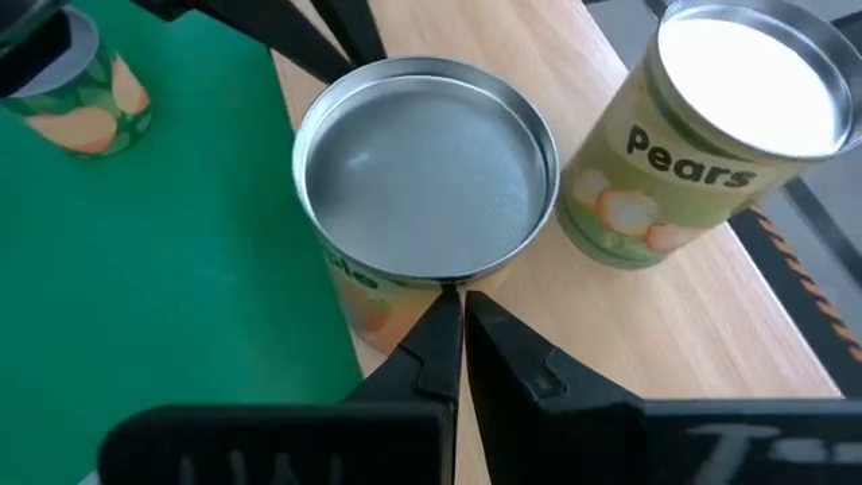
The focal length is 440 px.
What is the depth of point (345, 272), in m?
0.113
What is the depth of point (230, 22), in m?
0.119
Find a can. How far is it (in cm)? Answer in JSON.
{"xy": [734, 108], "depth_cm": 12.8}
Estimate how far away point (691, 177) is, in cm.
14.0
